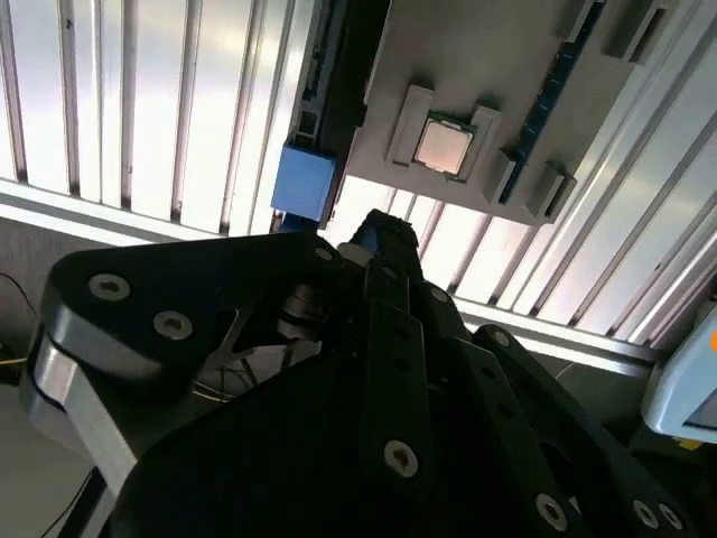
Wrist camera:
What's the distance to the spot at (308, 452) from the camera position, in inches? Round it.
3
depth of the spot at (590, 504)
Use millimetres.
86
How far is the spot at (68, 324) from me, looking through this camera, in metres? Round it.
0.07
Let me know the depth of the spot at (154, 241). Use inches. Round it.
15
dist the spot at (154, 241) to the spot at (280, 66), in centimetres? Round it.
19
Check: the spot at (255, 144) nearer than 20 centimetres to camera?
Nope.
